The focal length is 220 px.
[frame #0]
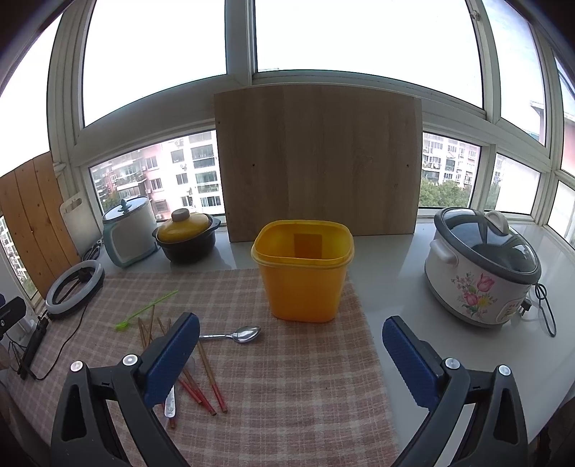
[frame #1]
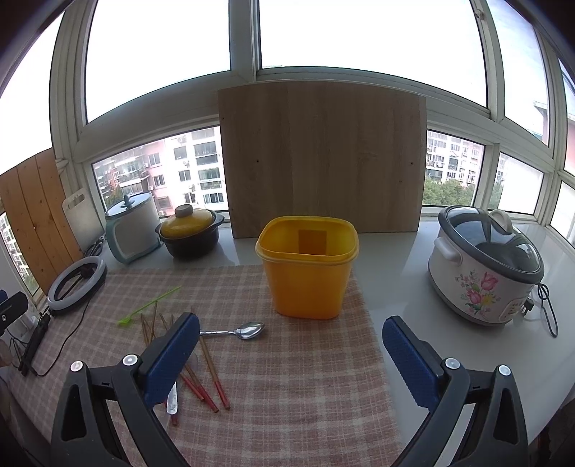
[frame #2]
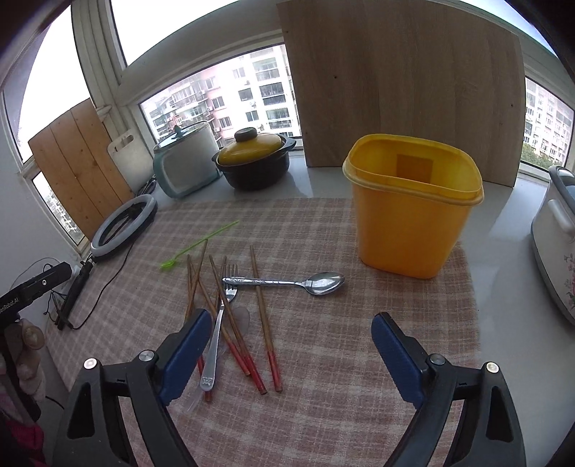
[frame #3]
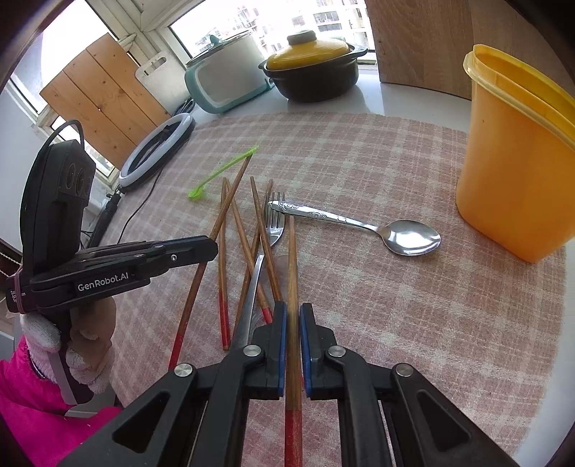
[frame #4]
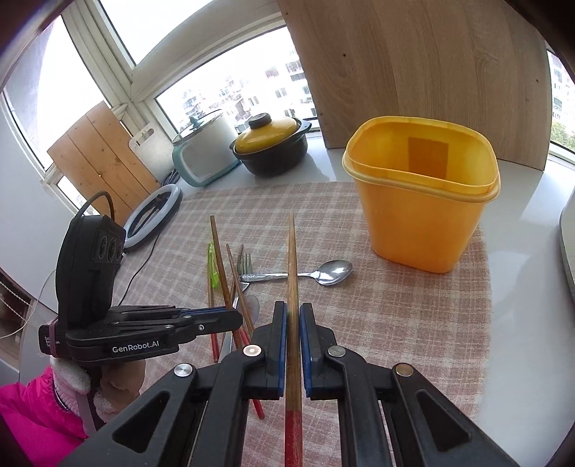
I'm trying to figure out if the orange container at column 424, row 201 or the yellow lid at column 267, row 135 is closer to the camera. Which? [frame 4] The orange container
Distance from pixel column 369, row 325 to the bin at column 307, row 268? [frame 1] 16.1 centimeters
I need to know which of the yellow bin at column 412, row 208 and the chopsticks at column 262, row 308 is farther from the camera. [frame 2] The chopsticks
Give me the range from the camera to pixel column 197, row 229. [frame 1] 49.8 centimeters
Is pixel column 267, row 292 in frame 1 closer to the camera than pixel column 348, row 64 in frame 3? Nope
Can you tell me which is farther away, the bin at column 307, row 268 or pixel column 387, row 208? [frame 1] Pixel column 387, row 208
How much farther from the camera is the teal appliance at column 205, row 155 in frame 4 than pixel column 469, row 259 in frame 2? 24.8 centimeters
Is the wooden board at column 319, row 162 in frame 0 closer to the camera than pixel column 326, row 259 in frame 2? Nope
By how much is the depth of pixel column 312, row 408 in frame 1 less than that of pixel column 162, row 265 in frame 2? 12.6 centimeters
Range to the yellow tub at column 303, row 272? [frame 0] 29.1 centimeters
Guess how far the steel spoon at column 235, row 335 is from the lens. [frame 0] 33.6 centimeters
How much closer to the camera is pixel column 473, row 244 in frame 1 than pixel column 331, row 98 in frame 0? 8.4 centimeters
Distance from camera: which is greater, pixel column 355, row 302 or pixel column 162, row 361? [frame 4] Pixel column 162, row 361
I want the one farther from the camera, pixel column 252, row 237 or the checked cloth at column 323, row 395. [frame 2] Pixel column 252, row 237
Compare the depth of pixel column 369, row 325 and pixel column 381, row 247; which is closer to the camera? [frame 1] Pixel column 369, row 325
